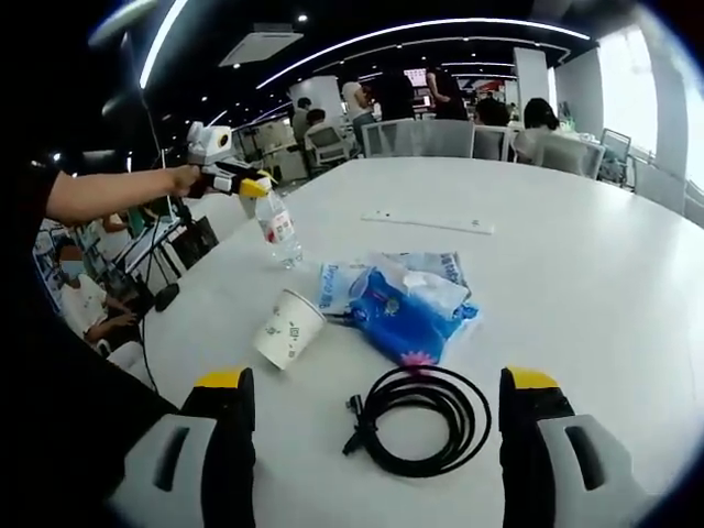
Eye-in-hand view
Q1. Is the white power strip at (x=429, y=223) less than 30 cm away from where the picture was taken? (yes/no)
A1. no

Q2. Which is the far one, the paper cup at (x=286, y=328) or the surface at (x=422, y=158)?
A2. The surface at (x=422, y=158) is more distant.

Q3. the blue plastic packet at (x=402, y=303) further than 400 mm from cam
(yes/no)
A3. no

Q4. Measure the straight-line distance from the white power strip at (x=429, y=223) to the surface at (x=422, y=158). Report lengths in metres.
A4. I'd say 0.647 m.

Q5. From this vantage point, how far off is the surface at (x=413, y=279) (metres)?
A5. I'd estimate 0.242 m.

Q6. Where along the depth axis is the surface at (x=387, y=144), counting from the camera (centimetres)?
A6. Depth: 175.1 cm.

